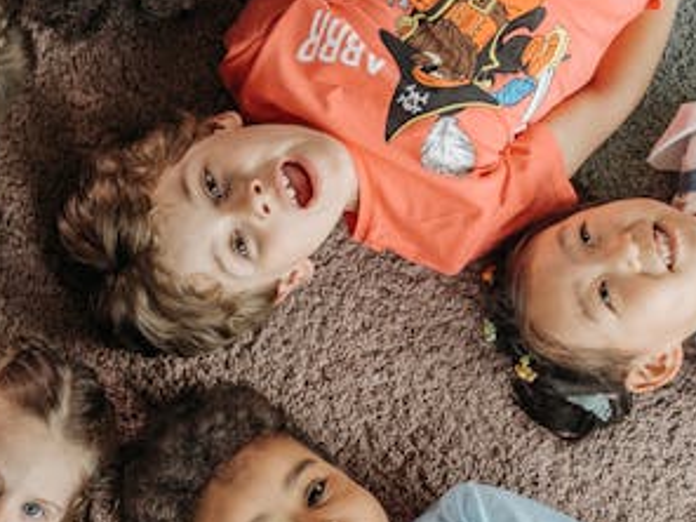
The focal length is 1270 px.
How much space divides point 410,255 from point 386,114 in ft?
0.52

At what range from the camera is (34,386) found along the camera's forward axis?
1.20 metres

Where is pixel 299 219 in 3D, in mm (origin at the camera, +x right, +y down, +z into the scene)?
(-47, -39, 1211)

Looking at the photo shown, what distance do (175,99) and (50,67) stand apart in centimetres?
14

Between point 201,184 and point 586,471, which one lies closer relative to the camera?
point 201,184

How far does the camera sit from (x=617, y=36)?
4.64 feet

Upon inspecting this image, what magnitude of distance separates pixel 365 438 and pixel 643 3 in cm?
54

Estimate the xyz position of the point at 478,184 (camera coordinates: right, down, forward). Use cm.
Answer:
(13, -8, 129)

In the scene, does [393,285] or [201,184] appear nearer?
[201,184]

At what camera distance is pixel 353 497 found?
123cm

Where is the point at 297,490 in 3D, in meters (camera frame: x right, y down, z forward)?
(-0.05, 0.22, 1.22)

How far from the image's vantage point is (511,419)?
4.67 feet

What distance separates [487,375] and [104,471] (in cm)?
44

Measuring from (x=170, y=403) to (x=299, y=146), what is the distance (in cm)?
32

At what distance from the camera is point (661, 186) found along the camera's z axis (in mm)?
1481

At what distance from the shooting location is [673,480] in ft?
4.72

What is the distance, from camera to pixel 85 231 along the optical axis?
4.13 feet

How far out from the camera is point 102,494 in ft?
4.36

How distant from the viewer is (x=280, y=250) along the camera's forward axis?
1.21 metres

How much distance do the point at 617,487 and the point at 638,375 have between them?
0.16 m
